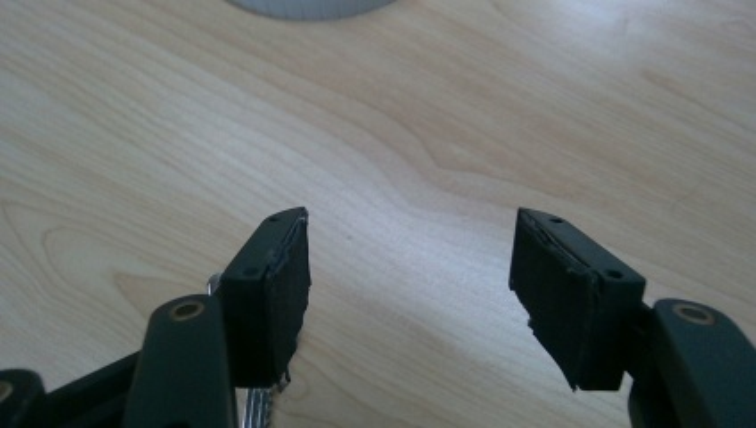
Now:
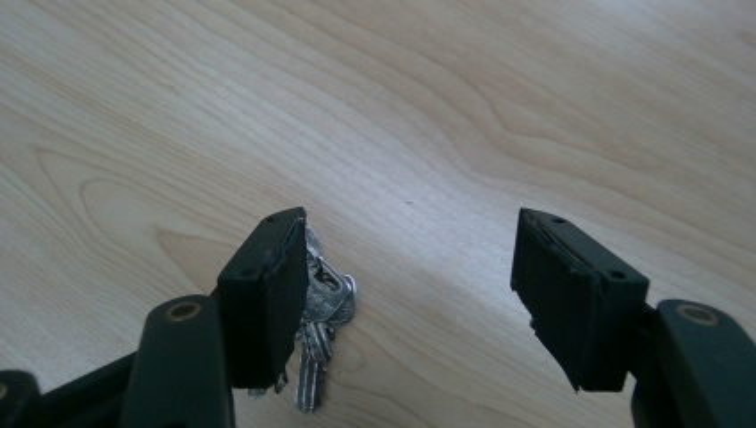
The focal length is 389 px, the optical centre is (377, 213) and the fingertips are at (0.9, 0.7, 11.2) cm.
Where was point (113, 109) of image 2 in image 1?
[76, 162]
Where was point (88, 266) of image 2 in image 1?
[47, 311]
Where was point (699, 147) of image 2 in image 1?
[614, 174]
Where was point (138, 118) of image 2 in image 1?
[99, 170]
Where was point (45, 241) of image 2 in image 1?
[6, 289]
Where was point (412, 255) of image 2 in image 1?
[353, 286]
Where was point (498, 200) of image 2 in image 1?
[432, 231]
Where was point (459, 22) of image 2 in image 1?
[394, 71]
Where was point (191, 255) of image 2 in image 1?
[147, 296]
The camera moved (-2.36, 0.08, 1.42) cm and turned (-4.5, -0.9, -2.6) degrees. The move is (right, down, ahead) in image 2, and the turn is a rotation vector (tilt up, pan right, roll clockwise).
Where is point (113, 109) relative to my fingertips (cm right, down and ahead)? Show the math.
In image 1: (76, 162)
Lens distortion: small
Corrected for the turn = (76, 162) rotated by (4.5, 0.9, 2.6) degrees = (85, 118)
Disparity in x = 85 - 113 = -28 px
Pixels from centre = 85 - 377 = -292 px
Depth = (focal length * move right - pixels from centre * move ahead) / disparity = (389 * (-2.36) - (-292) * 1.42) / (-28) = (-918.04 - (-414.64)) / (-28) = -503.4 / (-28) = 18.0 cm
Right of the camera: about -12.4 cm
Down from the camera: about -4.9 cm
Offset = (right, down, depth) - fingertips = (-12.4, -4.9, 18.0) - (0.9, 0.7, 11.2) = (-13.3, -5.6, 6.8) cm
Between the fingers? no
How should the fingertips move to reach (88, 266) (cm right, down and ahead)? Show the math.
In image 1: (47, 311)
Lens distortion: small
Corrected for the turn = (47, 311) rotated by (4.5, 0.9, 2.6) degrees = (59, 264)
Disparity in x = 59 - 88 = -29 px
Pixels from centre = 59 - 377 = -318 px
Depth = (focal length * move right - pixels from centre * move ahead) / disparity = (389 * (-2.36) - (-318) * 1.42) / (-29) = (-918.04 - (-451.56)) / (-29) = -466.48 / (-29) = 16.1 cm
Right of the camera = (x - centre x) * depth / focal length = (88 - 377) * 16.1 / 389 = -12.0 cm
Down from the camera = (y - centre y) * depth / focal length = (266 - 213) * 16.1 / 389 = 2.2 cm
Offset = (right, down, depth) - fingertips = (-12.0, 2.2, 16.1) - (0.9, 0.7, 11.2) = (-12.9, 1.5, 4.9) cm
Between the fingers? no
